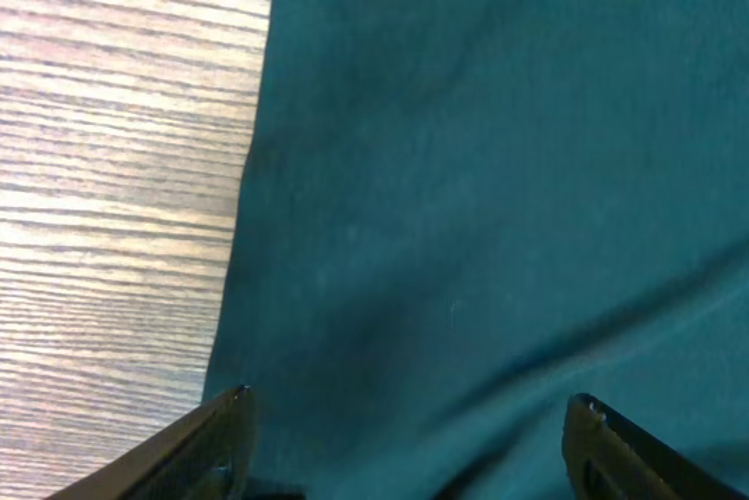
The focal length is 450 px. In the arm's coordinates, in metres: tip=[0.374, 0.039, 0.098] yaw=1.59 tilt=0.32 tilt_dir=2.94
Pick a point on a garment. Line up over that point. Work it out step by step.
Garment: pixel (545, 224)
Where the gripper would land: (394, 292)
Offset right in the picture ≈ 0.067 m
Offset up in the picture ≈ 0.031 m
Picture right, in the arm's axes = (cos(yaw), sin(yaw)) = (cos(1.59), sin(1.59)) = (-0.019, 1.000)
Picture up, in the arm's axes = (-sin(yaw), cos(yaw)) = (-1.000, -0.019)
Move = offset right * picture right + offset up * picture up = 0.067 * (-0.019, 1.000) + 0.031 * (-1.000, -0.019) = (-0.032, 0.066) m
Goal = tip + move = (0.374, 0.039) + (-0.032, 0.066) = (0.342, 0.105) m
Distance to move = sqrt((-0.032)^2 + 0.066^2) = 0.073 m
Lined up already (within 0.02 m)? 0.073 >= 0.02, so no
